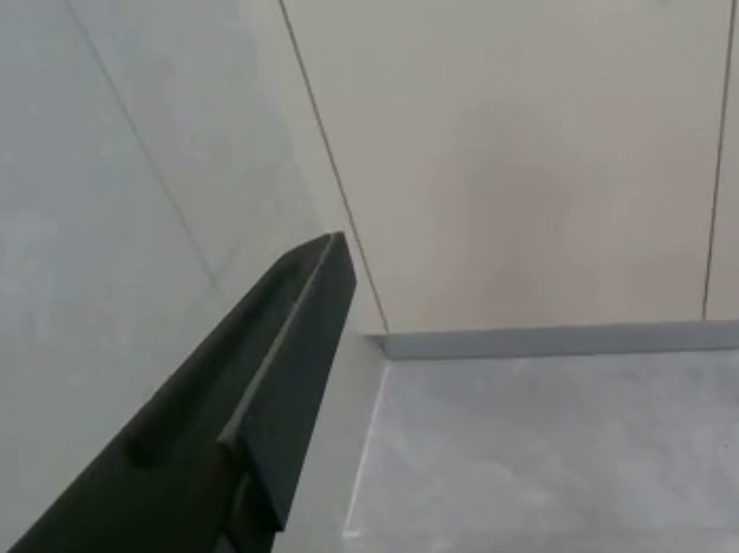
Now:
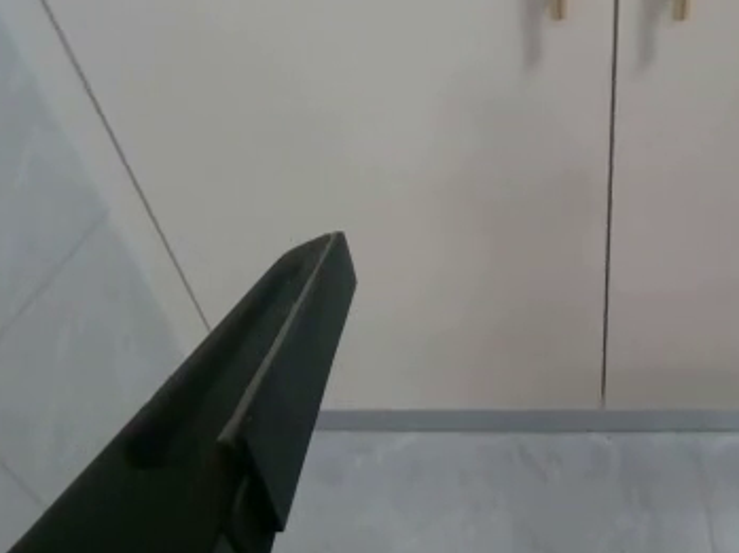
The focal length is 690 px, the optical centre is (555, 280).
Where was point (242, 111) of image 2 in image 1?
[422, 43]
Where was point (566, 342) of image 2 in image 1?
[675, 254]
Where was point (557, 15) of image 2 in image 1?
out of view
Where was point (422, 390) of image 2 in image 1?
[543, 308]
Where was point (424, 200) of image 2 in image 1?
[566, 120]
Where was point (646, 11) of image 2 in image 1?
out of view
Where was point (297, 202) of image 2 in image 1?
[457, 126]
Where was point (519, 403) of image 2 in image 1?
[628, 318]
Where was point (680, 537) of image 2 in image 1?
out of view
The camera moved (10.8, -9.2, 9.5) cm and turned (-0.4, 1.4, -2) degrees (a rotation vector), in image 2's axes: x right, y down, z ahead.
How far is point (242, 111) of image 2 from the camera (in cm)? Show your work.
Match in image 1: (422, 43)
Lens distortion: small
With the camera's turn undone = (422, 43) rotated by (0.4, -1.4, 2) degrees = (413, 32)
Shift in x = 413 - 242 = 171 px
Pixels from centre = 413 - 555 = -142 px
Depth = (focal length * move right - pixels from centre * move ahead) / shift = (690 * 10.8 - (-142) * 9.5) / 171 = (7452 - (-1349)) / 171 = 8801 / 171 = 51.5 cm
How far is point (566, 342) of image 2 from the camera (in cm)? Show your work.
Match in image 1: (675, 254)
Lens distortion: small
With the camera's turn undone = (675, 254) rotated by (0.4, -1.4, 2) degrees = (659, 253)
Shift in x = 659 - 566 = 93 px
Pixels from centre = 659 - 555 = 104 px
Depth = (focal length * move right - pixels from centre * move ahead) / shift = (690 * 10.8 - 104 * 9.5) / 93 = (7452 - 988) / 93 = 6464 / 93 = 69.5 cm
